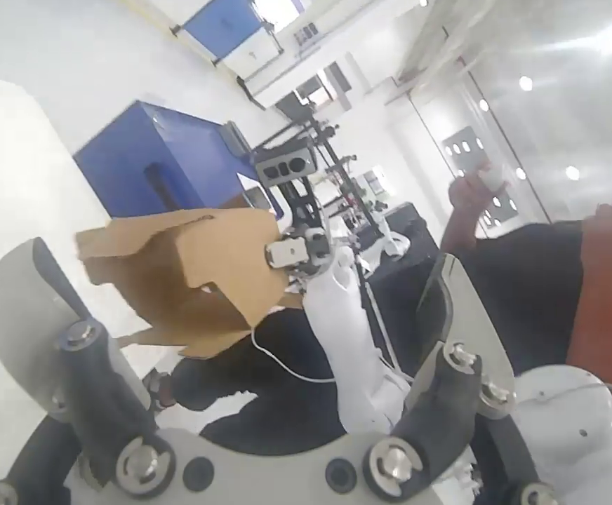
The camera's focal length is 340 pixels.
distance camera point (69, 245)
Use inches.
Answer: 20.4 inches
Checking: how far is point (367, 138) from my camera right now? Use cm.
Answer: 714.4 centimetres
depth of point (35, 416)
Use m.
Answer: 0.358 metres
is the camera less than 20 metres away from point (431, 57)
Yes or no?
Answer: yes
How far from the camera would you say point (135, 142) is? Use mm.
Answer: 678 millimetres
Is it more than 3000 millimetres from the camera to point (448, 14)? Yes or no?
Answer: yes
